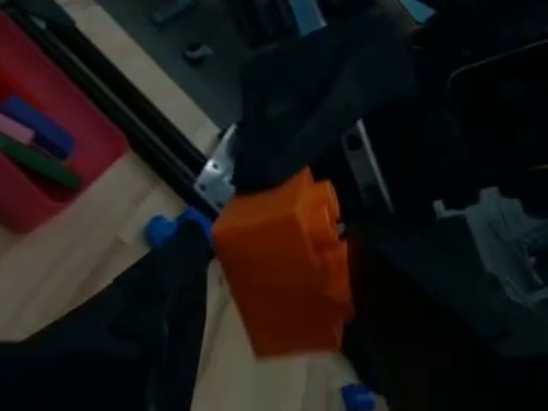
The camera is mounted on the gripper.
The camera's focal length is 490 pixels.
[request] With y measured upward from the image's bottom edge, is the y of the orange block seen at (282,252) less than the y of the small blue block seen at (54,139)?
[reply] yes
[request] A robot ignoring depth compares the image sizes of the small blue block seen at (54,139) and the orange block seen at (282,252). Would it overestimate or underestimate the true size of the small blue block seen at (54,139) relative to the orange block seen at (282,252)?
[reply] underestimate
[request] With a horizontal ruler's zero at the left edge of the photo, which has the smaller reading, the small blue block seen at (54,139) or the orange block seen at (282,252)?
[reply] the small blue block
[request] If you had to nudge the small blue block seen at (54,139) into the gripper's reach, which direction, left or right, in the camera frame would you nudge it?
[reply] right
